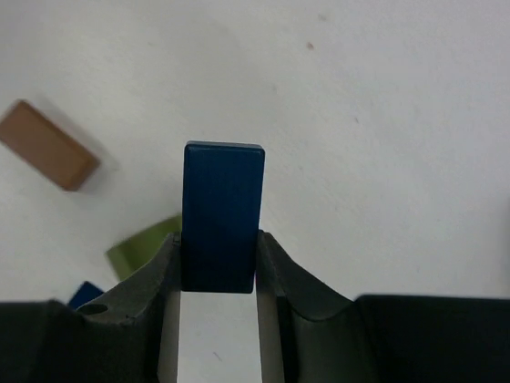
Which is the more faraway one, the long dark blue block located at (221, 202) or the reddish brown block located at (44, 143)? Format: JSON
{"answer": "reddish brown block"}
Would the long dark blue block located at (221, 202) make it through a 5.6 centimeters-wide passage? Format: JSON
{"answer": true}
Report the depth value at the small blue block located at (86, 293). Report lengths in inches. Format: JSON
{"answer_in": 9.7}
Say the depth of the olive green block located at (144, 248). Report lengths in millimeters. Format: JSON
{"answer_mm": 252}
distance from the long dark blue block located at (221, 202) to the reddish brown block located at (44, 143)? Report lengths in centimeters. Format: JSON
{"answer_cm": 15.2}
